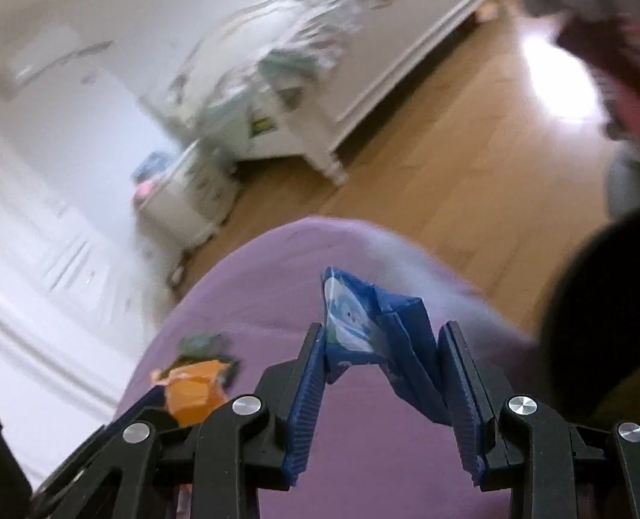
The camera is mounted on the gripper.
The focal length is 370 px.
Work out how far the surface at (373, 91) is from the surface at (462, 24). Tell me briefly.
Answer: Looks like 1.06 m.
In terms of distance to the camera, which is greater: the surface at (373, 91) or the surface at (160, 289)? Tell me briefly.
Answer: The surface at (160, 289) is further away.
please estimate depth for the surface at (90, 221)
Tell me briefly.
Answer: Approximately 2.39 m.
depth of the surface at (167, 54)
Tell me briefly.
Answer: Roughly 3.12 m from the viewpoint.
